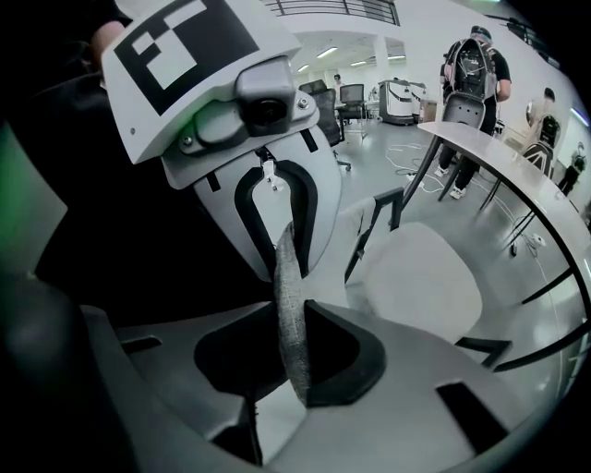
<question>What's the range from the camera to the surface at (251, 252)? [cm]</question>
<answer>11.5 cm.</answer>
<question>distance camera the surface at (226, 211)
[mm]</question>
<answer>104 mm.</answer>
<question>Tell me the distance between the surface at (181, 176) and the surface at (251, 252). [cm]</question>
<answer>8.7 cm.</answer>
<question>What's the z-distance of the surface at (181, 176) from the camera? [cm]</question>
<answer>9.1 cm.</answer>
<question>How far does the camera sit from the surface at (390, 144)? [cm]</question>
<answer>185.5 cm.</answer>
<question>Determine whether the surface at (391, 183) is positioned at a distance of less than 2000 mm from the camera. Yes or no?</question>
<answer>Yes.</answer>
